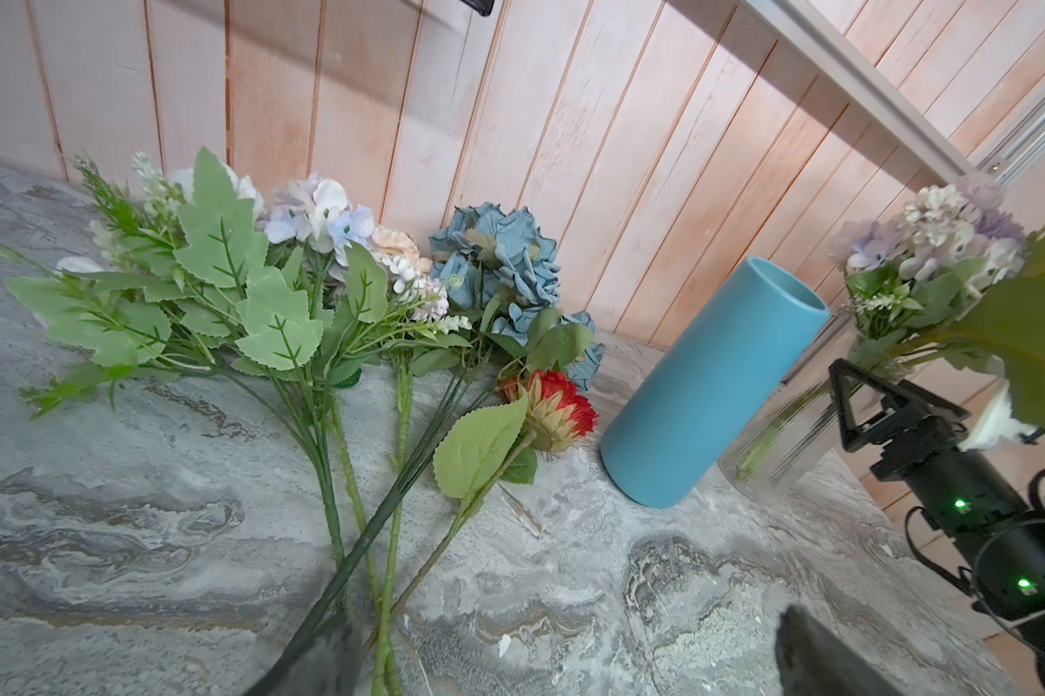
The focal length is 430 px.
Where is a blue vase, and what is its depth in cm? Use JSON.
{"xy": [726, 364], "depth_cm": 31.9}
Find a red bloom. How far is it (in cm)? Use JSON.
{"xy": [562, 416], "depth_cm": 35.3}
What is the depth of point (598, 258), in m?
0.584
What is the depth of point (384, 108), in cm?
41.6
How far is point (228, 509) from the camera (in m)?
0.250
